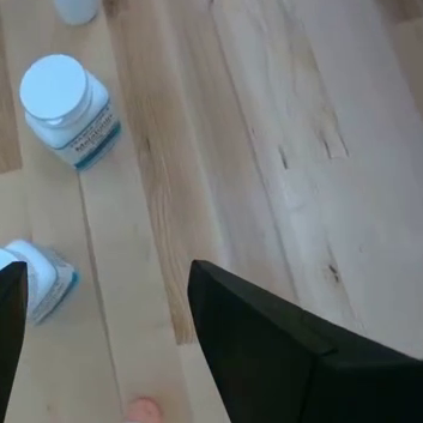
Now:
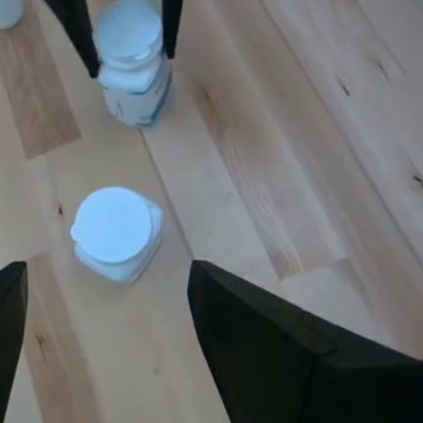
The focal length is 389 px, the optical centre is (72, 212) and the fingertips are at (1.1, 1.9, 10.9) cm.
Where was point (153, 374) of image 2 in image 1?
[46, 410]
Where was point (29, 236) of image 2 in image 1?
out of view
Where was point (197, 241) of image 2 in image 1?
[108, 293]
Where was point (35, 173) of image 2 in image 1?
out of view
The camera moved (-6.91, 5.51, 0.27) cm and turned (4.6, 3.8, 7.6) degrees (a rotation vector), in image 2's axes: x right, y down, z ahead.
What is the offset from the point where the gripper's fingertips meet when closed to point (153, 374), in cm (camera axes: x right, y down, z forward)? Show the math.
Same point in image 1: (46, 410)
Lens distortion: small
Without the rotation = (46, 410) rotated by (-4.6, -3.8, -7.6) degrees = (48, 456)
Parallax in x = 48 − 153 = -105 px
Pixels from centre = 48 − 72 = -24 px
Depth = (focal length × move right − pixels from centre × move ahead) ÷ parallax = (389 × (-6.91) − (-24) × 0.27) ÷ (-105) = (-2687.99 − (-6.48)) ÷ (-105) = -2681.51 ÷ (-105) = 25.5 cm
Right of the camera = (x − centre x) × depth ÷ focal length = (153 − 72) × 25.5 ÷ 389 = 5.3 cm
Down from the camera = (y − centre y) × depth ÷ focal length = (374 − 212) × 25.5 ÷ 389 = 10.6 cm
Offset = (right, down, depth) − fingertips = (5.3, 10.6, 25.5) − (1.1, 1.9, 10.9) = (4.2, 8.7, 14.6) cm
Would closing now pinch that exact spot? no
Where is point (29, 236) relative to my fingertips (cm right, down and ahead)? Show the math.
Same point in image 1: out of view, so can't triangulate
Depth ≈ 29.6 cm
Right of the camera = (x − centre x) × depth ÷ focal length = (29 − 72) × 29.6 ÷ 389 = -3.3 cm
Down from the camera = (y − centre y) × depth ÷ focal length = (236 − 212) × 29.6 ÷ 389 = 1.8 cm
Offset = (right, down, depth) − fingertips = (-3.3, 1.8, 29.6) − (1.1, 1.9, 10.9) = (-4.4, -0.1, 18.7) cm
Would closing now pinch that exact spot? no
